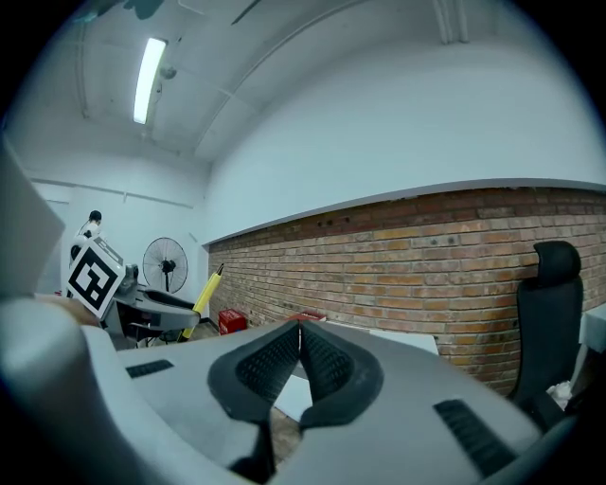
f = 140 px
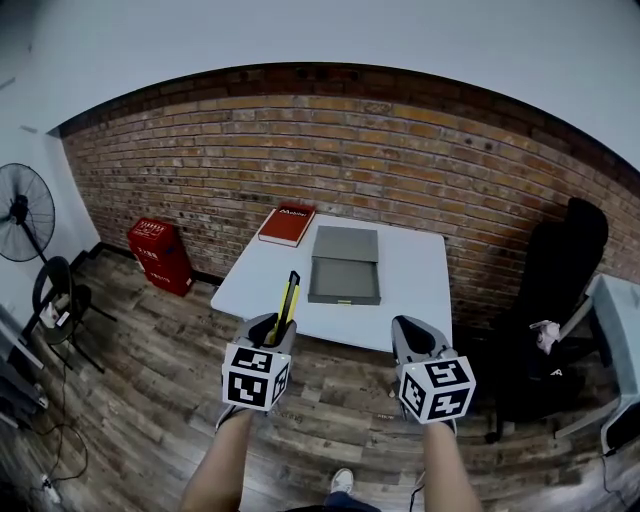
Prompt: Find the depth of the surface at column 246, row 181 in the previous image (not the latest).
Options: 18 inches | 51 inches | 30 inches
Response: 51 inches

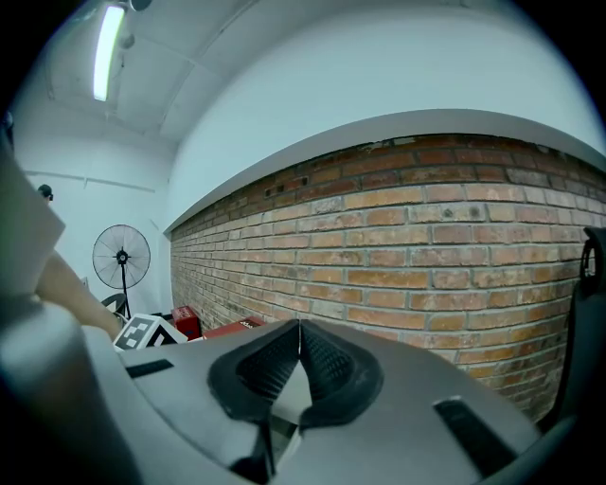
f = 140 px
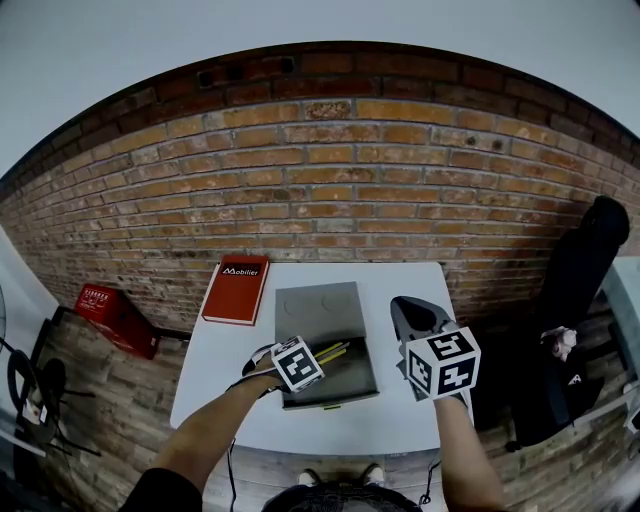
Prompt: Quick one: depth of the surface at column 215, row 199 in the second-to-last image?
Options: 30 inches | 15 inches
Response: 30 inches

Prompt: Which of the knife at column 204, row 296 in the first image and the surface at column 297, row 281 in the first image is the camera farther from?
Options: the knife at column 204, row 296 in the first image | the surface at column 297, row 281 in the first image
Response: the surface at column 297, row 281 in the first image

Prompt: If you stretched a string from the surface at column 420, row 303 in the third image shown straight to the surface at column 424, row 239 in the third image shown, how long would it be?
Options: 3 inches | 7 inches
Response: 7 inches

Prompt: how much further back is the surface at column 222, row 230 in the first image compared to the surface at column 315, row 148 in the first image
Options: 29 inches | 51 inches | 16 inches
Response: 29 inches

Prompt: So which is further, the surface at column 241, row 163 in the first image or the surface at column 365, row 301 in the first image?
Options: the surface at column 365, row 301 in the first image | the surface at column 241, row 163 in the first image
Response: the surface at column 241, row 163 in the first image

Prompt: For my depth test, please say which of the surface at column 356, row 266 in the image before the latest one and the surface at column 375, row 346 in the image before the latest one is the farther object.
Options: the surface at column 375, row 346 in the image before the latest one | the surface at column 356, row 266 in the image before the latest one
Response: the surface at column 356, row 266 in the image before the latest one

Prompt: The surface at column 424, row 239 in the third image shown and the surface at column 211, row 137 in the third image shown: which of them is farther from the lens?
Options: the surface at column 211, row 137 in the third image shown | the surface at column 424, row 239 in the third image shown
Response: the surface at column 211, row 137 in the third image shown

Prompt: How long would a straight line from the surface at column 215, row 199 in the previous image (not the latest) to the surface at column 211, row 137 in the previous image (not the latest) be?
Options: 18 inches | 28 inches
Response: 18 inches

